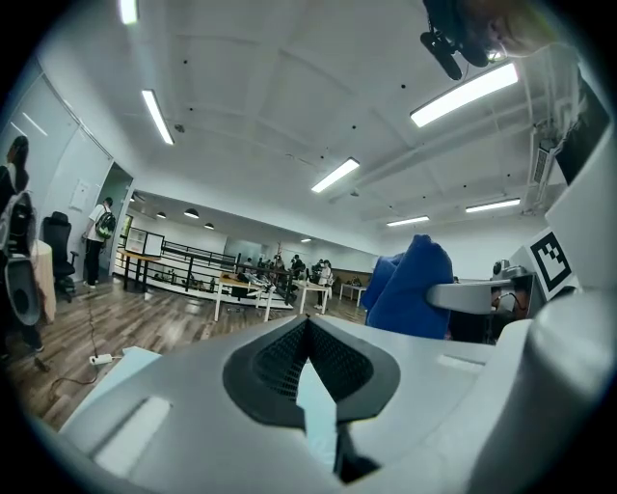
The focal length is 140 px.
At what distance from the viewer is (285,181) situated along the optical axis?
3.87 meters

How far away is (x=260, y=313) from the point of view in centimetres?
299.5

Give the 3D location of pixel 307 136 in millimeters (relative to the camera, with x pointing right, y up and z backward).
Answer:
(-9, 2092, -2462)

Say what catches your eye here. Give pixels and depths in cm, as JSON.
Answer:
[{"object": "cloth", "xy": [409, 290], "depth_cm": 14.2}]

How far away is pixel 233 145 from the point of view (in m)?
2.73

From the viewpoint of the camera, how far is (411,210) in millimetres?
3817

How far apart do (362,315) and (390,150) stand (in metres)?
4.39

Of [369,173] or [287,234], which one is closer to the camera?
[369,173]

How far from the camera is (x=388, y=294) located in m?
0.16

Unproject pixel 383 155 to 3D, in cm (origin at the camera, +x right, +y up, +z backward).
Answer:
(150.6, 175.7, -245.5)

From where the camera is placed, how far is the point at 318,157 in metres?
2.95

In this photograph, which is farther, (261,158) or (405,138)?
(261,158)

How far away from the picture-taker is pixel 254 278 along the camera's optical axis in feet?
8.22

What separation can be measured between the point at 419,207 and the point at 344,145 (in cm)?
285.0

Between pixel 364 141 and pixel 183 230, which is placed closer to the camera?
pixel 364 141

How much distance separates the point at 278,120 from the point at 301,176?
153.7cm

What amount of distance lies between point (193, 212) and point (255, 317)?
398.1cm

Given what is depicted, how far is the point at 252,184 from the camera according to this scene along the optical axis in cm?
353.8
